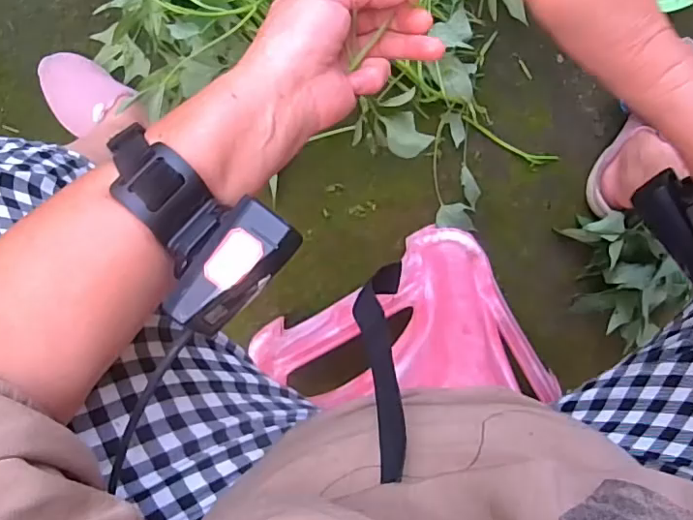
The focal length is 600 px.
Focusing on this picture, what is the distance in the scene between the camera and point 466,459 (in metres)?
0.289

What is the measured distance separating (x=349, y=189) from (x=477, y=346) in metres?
0.296

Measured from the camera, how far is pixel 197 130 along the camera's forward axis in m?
0.284

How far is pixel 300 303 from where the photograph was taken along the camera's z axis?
31.05 inches

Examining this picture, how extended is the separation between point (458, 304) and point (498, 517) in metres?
0.384

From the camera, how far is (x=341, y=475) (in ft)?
0.967

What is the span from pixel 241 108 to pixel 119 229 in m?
0.085

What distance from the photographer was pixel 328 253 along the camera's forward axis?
77.0 centimetres

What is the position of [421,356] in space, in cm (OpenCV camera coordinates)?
(6.9, 8.8, 54.1)

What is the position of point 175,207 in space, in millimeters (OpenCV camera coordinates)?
(-81, -25, 274)

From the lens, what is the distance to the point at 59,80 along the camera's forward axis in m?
0.697

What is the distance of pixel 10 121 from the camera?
0.779 m

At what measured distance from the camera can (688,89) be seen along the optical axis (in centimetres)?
25.0

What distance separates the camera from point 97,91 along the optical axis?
26.60 inches

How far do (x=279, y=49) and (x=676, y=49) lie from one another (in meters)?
0.208

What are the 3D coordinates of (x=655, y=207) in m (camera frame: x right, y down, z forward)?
(0.177, -0.031, 0.309)
